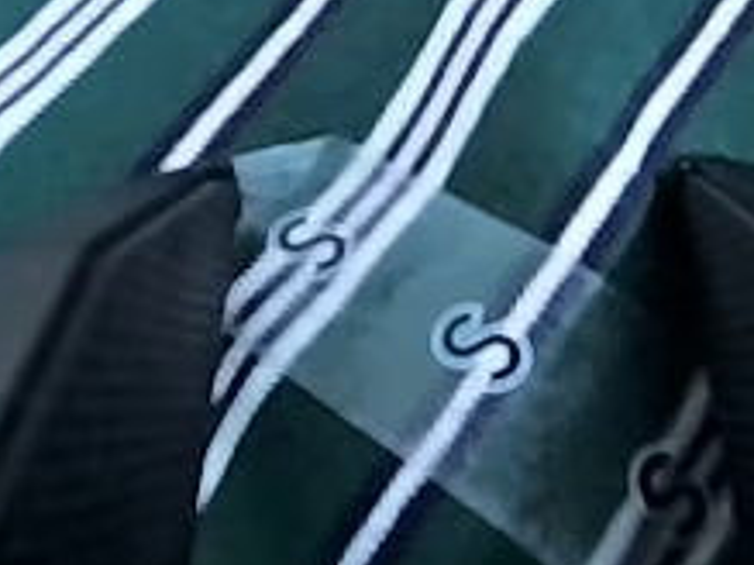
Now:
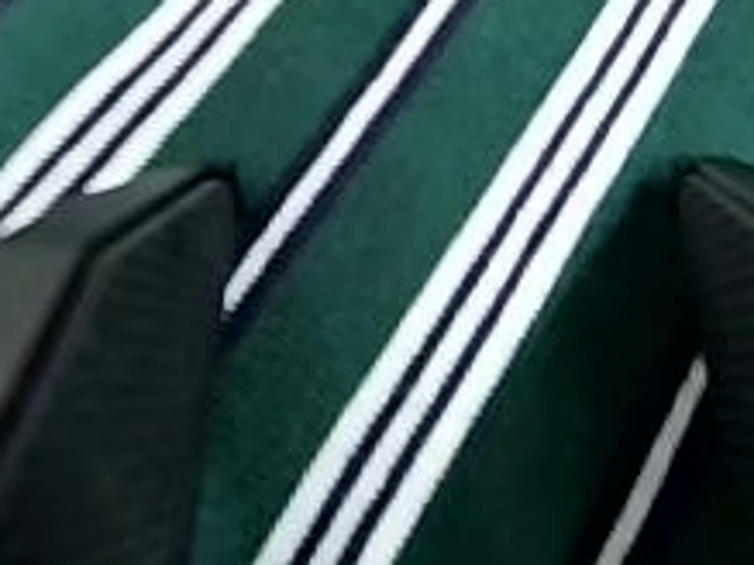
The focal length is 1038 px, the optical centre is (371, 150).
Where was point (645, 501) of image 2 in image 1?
out of view
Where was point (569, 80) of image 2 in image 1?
out of view
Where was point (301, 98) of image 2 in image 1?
out of view
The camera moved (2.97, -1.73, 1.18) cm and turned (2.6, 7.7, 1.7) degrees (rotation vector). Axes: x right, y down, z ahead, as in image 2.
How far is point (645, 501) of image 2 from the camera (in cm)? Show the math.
Match in image 1: out of view, so can't triangulate
Depth ≈ 9.0 cm
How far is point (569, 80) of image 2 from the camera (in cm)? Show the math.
Match in image 1: out of view, so can't triangulate
Depth ≈ 10.8 cm
